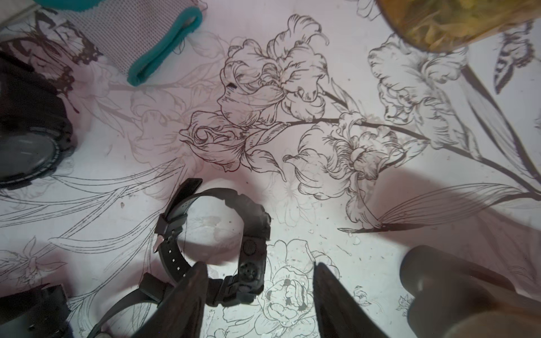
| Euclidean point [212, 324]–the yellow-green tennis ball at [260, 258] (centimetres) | not in this picture |
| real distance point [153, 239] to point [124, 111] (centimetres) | 9.4 |
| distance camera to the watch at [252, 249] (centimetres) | 11.6 |
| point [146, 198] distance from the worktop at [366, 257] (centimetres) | 20.4 |
